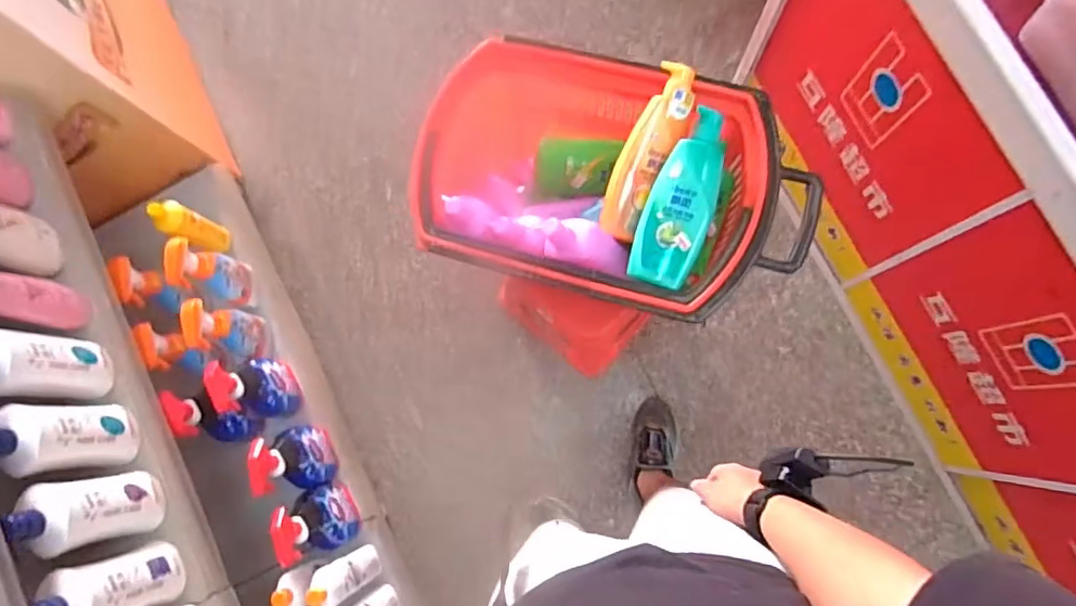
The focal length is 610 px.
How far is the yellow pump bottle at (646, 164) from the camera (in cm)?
92.5
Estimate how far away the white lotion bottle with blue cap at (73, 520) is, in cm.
83.4
